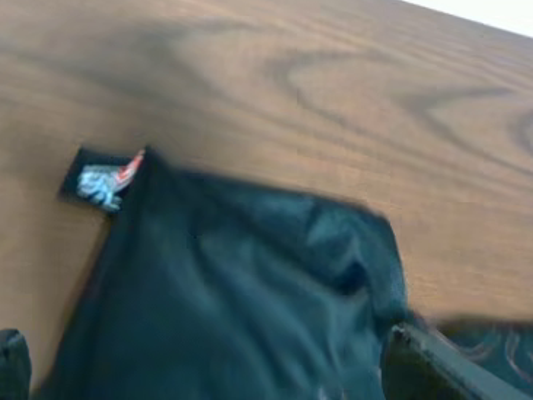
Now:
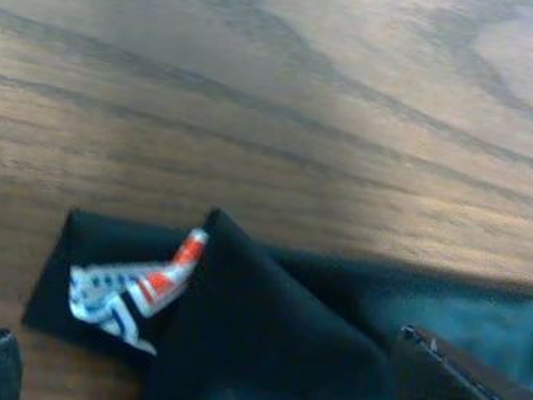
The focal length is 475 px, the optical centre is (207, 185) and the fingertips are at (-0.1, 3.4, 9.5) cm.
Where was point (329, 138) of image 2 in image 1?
[209, 120]
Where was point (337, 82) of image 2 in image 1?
[213, 93]
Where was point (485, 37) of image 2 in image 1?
[294, 72]
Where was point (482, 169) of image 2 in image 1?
[290, 138]
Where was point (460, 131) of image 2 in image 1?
[279, 120]
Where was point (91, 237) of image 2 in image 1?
[90, 158]
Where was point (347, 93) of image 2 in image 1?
[218, 99]
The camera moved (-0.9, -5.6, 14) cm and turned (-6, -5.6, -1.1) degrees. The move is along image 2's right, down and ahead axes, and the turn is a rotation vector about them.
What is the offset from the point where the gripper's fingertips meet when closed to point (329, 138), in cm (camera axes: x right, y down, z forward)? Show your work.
In image 1: (209, 120)
Lens distortion: small
With the camera's turn undone = (209, 120) rotated by (6, 5.6, 1.1) degrees = (258, 68)
Disparity in x = 258 − 329 = -71 px
Pixels from centre = 258 − 207 = 51 px
Depth = (focal length × move right − pixels from centre × move ahead) ÷ disparity = (475 × (-0.9) − 51 × 14) ÷ (-71) = (-427.5 − 714) ÷ (-71) = -1141.5 ÷ (-71) = 16.1 cm
Right of the camera = (x − centre x) × depth ÷ focal length = (329 − 207) × 16.1 ÷ 475 = 4.1 cm
Down from the camera = (y − centre y) × depth ÷ focal length = (138 − 185) × 16.1 ÷ 475 = -1.6 cm
Offset = (right, down, depth) − fingertips = (4.1, -1.6, 16.1) − (-0.1, 3.4, 9.5) = (4.2, -5.0, 6.6) cm
Is that point where the fingertips would close? no
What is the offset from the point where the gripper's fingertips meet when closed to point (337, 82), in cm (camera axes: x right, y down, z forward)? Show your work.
In image 1: (213, 93)
Lens distortion: small
With the camera's turn undone = (213, 93) rotated by (6, 5.6, 1.1) degrees = (263, 40)
Disparity in x = 263 − 337 = -74 px
Pixels from centre = 263 − 207 = 56 px
Depth = (focal length × move right − pixels from centre × move ahead) ÷ disparity = (475 × (-0.9) − 56 × 14) ÷ (-74) = (-427.5 − 784) ÷ (-74) = -1211.5 ÷ (-74) = 16.4 cm
Right of the camera = (x − centre x) × depth ÷ focal length = (337 − 207) × 16.4 ÷ 475 = 4.5 cm
Down from the camera = (y − centre y) × depth ÷ focal length = (82 − 185) × 16.4 ÷ 475 = -3.6 cm
Offset = (right, down, depth) − fingertips = (4.5, -3.6, 16.4) − (-0.1, 3.4, 9.5) = (4.6, -7.0, 6.9) cm
Is that point where the fingertips would close? no
